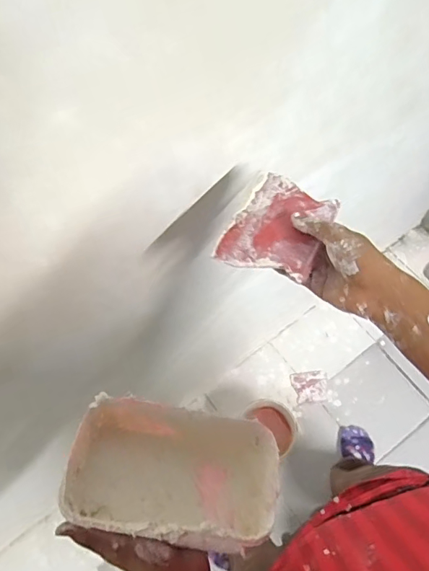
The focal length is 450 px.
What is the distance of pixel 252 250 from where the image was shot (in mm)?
478

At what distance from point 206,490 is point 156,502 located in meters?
0.052

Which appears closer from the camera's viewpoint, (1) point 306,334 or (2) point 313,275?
(2) point 313,275

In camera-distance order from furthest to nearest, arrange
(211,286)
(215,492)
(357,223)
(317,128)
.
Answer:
1. (357,223)
2. (211,286)
3. (317,128)
4. (215,492)

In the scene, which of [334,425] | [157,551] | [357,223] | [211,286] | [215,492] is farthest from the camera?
[357,223]

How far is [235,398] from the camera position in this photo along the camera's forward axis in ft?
5.138

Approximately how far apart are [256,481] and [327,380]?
117.7cm

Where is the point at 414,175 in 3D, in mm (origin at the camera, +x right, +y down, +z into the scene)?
(712, -391, 1590)

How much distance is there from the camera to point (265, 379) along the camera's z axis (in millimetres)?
1581

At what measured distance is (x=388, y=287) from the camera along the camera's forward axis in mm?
407

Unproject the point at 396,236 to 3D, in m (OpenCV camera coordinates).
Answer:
(0.717, -0.195, 1.768)

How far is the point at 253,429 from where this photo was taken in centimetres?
44.9

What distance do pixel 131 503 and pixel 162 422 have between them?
0.262 feet

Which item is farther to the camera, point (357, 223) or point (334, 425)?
point (357, 223)

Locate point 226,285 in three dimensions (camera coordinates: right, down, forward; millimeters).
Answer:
(26, -1, 963)

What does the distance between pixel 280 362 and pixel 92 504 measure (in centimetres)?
123.7

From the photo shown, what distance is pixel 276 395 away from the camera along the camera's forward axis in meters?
1.567

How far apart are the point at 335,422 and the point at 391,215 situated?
0.806m

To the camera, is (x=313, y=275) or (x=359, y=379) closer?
(x=313, y=275)

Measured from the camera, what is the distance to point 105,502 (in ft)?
1.379

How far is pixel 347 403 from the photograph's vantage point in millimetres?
1555

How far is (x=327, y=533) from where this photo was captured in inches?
18.85

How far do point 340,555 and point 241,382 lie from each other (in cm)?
115.4
